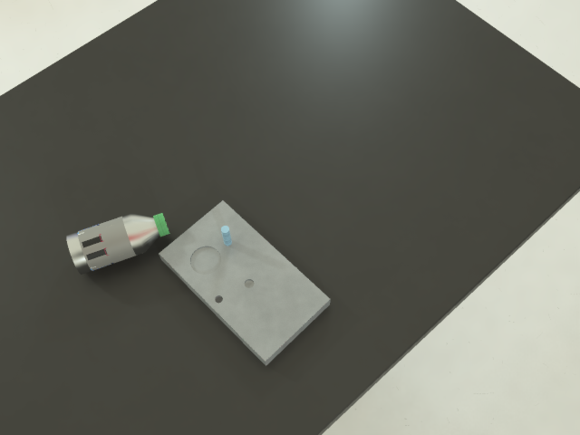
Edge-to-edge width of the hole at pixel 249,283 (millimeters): 13
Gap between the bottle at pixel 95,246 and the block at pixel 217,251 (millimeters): 11
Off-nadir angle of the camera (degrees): 28
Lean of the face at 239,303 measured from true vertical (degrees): 90
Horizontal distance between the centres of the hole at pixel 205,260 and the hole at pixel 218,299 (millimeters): 59
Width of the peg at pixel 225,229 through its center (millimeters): 11
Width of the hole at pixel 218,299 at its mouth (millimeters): 10
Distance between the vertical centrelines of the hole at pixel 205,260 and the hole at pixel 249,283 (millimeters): 68
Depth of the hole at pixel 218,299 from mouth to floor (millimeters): 7
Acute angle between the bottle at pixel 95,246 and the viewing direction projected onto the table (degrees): 70
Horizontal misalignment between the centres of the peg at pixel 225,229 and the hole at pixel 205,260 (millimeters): 39
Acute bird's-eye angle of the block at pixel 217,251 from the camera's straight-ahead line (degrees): 43
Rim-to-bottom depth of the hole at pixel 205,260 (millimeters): 3
